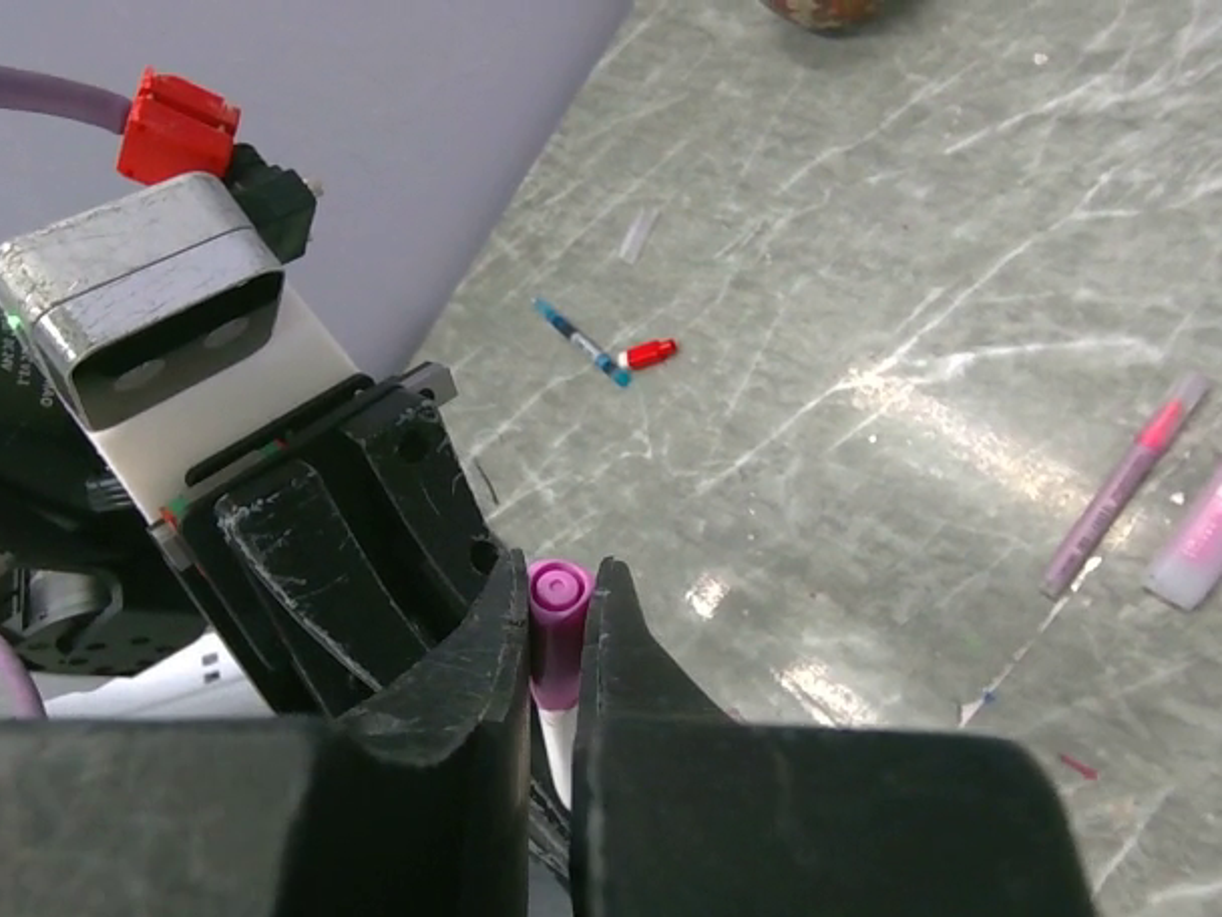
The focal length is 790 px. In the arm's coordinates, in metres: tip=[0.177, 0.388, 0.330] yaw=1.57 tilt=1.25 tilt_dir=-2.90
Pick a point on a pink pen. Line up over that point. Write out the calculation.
Pink pen: pixel (1184, 572)
Spot straight below the gripper: (954, 664)
Gap right in the picture ≈ 0.101 m
Gap up in the picture ≈ 0.035 m
Picture right, in the arm's axes = (cos(yaw), sin(yaw)) = (cos(1.57), sin(1.57)) = (0.001, 1.000)
Picture up, in the arm's axes = (-sin(yaw), cos(yaw)) = (-1.000, 0.001)
Move = gap right × picture right + gap up × picture up = 0.101 × (0.001, 1.000) + 0.035 × (-1.000, 0.001) = (-0.035, 0.101) m
Goal = tip + move = (0.177, 0.388) + (-0.035, 0.101) = (0.142, 0.489) m
Distance to move = √((-0.035)² + 0.101²) = 0.107 m
Lined up before the move (within 0.02 m)? 0.107 ≥ 0.02, so no
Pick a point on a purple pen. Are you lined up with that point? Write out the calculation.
Purple pen: pixel (1188, 393)
Spot straight below the gripper: (954, 664)
Gap right in the picture ≈ 0.116 m
Gap up in the picture ≈ 0.117 m
Picture right, in the arm's axes = (cos(yaw), sin(yaw)) = (cos(1.57), sin(1.57)) = (0.001, 1.000)
Picture up, in the arm's axes = (-sin(yaw), cos(yaw)) = (-1.000, 0.001)
Move = gap right × picture right + gap up × picture up = 0.116 × (0.001, 1.000) + 0.117 × (-1.000, 0.001) = (-0.117, 0.116) m
Goal = tip + move = (0.177, 0.388) + (-0.117, 0.116) = (0.060, 0.504) m
Distance to move = √((-0.117)² + 0.116²) = 0.165 m
Lined up (within 0.02 m)? 0.165 ≥ 0.02, so no
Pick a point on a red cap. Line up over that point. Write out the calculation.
Red cap: pixel (662, 350)
Spot straight below the gripper: (954, 664)
Gap right in the picture ≈ -0.156 m
Gap up in the picture ≈ 0.210 m
Picture right, in the arm's axes = (cos(yaw), sin(yaw)) = (cos(1.57), sin(1.57)) = (0.001, 1.000)
Picture up, in the arm's axes = (-sin(yaw), cos(yaw)) = (-1.000, 0.001)
Move = gap right × picture right + gap up × picture up = -0.156 × (0.001, 1.000) + 0.210 × (-1.000, 0.001) = (-0.210, -0.156) m
Goal = tip + move = (0.177, 0.388) + (-0.210, -0.156) = (-0.033, 0.232) m
Distance to move = √((-0.210)² + (-0.156)²) = 0.262 m
Lined up before the move (within 0.02 m)? 0.262 ≥ 0.02, so no
